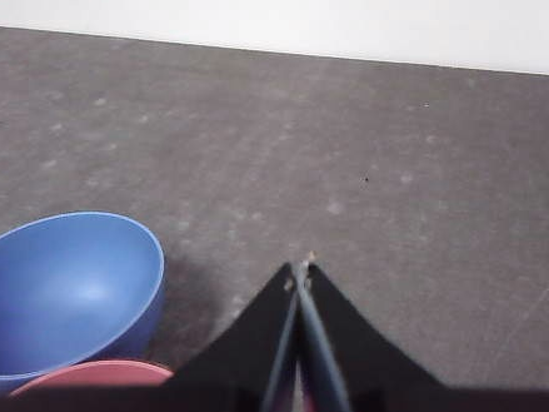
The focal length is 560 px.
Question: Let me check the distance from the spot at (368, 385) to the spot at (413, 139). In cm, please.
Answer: 57.2

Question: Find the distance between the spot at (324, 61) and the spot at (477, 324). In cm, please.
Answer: 48.2

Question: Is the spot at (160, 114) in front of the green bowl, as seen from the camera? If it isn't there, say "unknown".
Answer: unknown

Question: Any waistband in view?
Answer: no

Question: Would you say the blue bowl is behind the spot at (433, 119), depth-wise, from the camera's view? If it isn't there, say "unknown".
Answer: no

